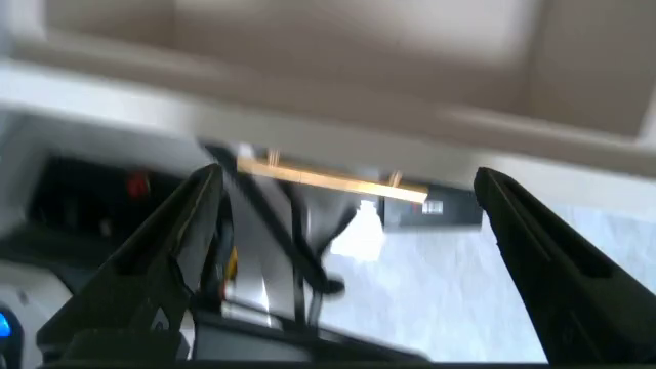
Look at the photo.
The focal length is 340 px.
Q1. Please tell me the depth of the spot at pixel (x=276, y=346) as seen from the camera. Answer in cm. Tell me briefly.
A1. Along the camera's viewing axis, the spot at pixel (x=276, y=346) is 26.4 centimetres out.

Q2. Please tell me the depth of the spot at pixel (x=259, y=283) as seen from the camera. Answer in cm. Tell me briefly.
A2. Along the camera's viewing axis, the spot at pixel (x=259, y=283) is 50.3 centimetres out.

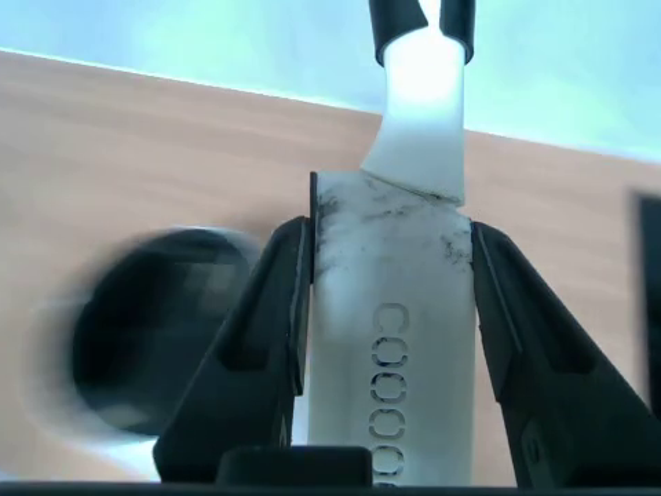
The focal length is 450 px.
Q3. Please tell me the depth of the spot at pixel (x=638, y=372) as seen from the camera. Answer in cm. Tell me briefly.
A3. Along the camera's viewing axis, the spot at pixel (x=638, y=372) is 45.1 centimetres out.

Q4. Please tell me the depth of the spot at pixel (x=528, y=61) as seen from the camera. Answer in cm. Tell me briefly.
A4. Along the camera's viewing axis, the spot at pixel (x=528, y=61) is 51.9 centimetres out.

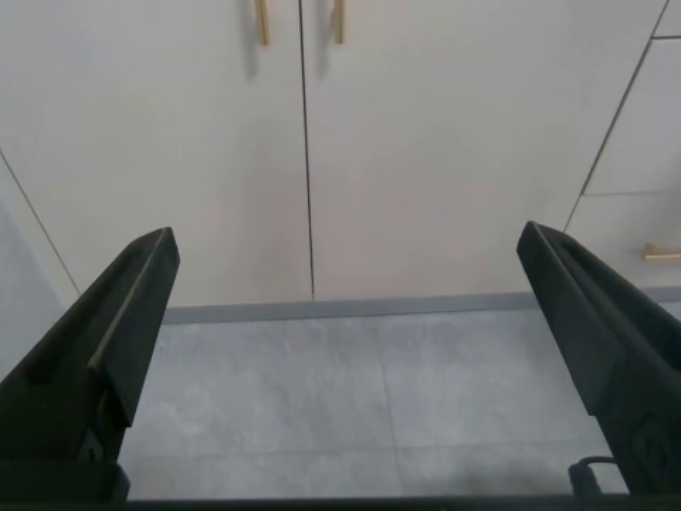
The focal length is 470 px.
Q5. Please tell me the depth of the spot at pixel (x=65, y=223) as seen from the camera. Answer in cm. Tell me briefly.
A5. Along the camera's viewing axis, the spot at pixel (x=65, y=223) is 63.8 centimetres out.

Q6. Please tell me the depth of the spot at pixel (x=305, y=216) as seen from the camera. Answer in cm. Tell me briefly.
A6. Along the camera's viewing axis, the spot at pixel (x=305, y=216) is 68.3 centimetres out.

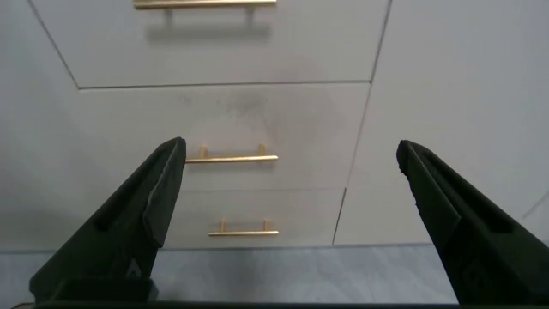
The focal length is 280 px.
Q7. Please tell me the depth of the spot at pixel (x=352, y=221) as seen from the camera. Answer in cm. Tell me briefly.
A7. Along the camera's viewing axis, the spot at pixel (x=352, y=221) is 63.3 centimetres out.

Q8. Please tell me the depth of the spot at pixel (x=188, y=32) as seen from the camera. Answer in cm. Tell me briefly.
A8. Along the camera's viewing axis, the spot at pixel (x=188, y=32) is 31.8 centimetres out.

